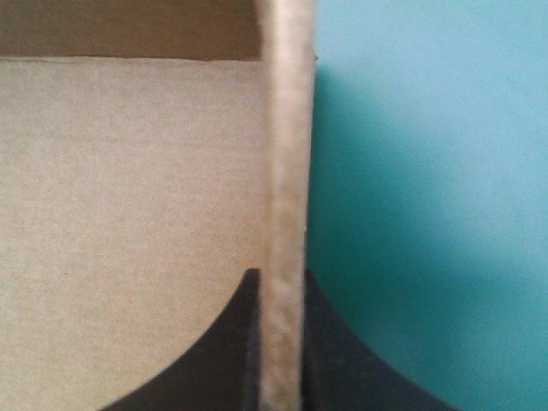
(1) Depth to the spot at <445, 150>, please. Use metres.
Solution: 0.148 m
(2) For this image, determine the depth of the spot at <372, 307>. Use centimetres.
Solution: 15.8 cm
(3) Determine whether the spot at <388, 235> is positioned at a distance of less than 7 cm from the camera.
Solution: No
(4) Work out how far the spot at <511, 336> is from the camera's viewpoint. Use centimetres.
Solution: 14.5 cm
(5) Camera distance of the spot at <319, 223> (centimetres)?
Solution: 16.2 cm
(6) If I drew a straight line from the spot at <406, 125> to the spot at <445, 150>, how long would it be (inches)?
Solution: 0.6 in
